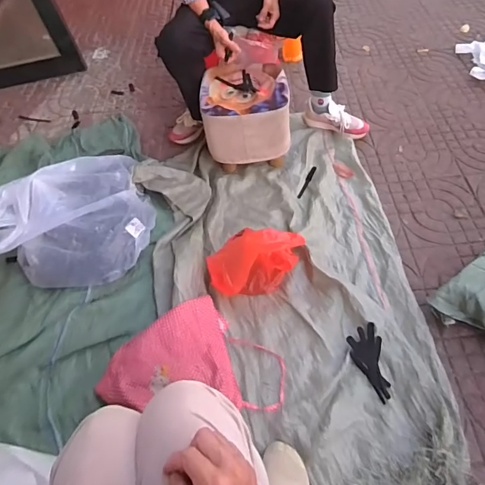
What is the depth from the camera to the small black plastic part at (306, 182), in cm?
126.7
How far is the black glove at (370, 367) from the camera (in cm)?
90.0
